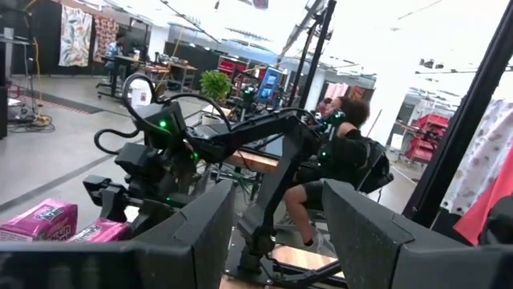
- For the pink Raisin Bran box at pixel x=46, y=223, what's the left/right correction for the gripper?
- left by 10.4 in
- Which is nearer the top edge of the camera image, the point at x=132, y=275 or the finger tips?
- the finger tips
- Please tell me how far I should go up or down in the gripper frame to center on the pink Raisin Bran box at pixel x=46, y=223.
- down by 5.4 in
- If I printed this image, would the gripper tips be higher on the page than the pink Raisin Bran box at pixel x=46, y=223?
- yes
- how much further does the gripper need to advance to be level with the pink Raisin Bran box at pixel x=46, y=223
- 6.3 in
